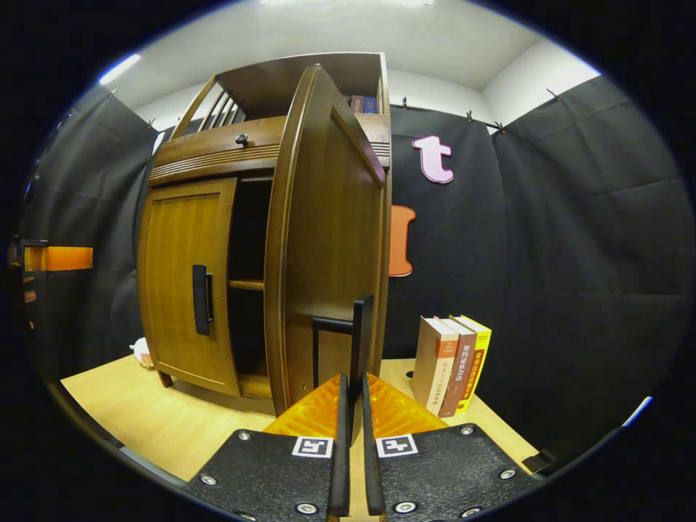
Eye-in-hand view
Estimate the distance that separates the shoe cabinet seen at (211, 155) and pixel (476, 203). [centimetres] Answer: 109.3 centimetres.
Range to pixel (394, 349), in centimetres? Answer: 98.2 centimetres.
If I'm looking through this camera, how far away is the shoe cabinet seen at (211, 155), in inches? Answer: 15.3 inches.
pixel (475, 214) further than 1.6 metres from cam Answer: No.
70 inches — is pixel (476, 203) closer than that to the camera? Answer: Yes.
